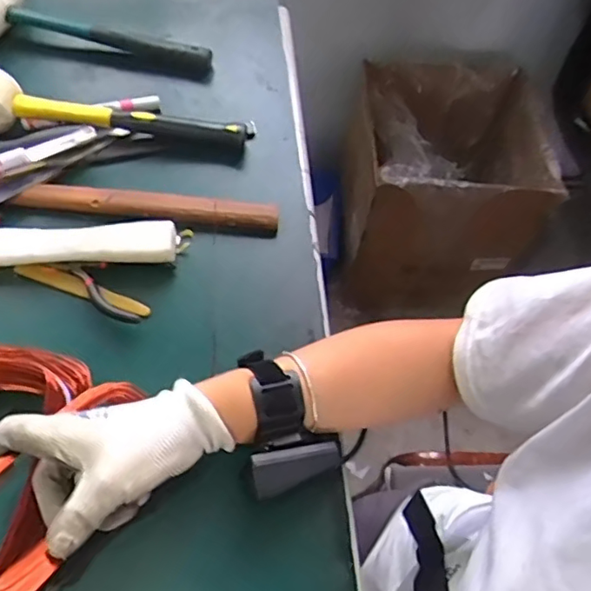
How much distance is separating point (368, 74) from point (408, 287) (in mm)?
497

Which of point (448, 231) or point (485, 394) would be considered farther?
point (448, 231)

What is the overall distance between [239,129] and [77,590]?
43.7 centimetres

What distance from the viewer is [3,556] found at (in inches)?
14.25

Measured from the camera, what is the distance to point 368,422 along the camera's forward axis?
437 millimetres

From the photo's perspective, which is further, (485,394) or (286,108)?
(286,108)

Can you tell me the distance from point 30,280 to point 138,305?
0.338 ft

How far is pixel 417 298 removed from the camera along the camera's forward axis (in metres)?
1.397

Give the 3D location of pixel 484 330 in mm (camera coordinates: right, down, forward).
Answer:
(136, 25, 400)

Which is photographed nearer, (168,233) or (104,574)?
(104,574)

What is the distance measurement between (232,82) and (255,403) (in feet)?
1.426

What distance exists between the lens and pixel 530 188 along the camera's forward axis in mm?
1054

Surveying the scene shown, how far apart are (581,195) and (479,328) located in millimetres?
818

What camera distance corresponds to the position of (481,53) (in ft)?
4.131

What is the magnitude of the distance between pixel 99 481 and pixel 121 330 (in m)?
0.163

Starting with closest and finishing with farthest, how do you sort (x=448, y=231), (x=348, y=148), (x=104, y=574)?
(x=104, y=574) < (x=448, y=231) < (x=348, y=148)

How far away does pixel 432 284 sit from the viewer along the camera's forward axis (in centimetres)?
134.5

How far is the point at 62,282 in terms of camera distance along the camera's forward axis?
1.628ft

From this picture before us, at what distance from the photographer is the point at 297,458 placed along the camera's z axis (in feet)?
1.291

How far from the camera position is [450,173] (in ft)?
4.953

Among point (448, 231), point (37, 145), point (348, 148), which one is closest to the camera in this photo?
point (37, 145)

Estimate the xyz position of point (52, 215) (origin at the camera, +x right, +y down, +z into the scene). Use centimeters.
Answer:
(-23.6, -7.7, 54.0)

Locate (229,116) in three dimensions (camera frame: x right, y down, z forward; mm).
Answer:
(-74, -202, 628)
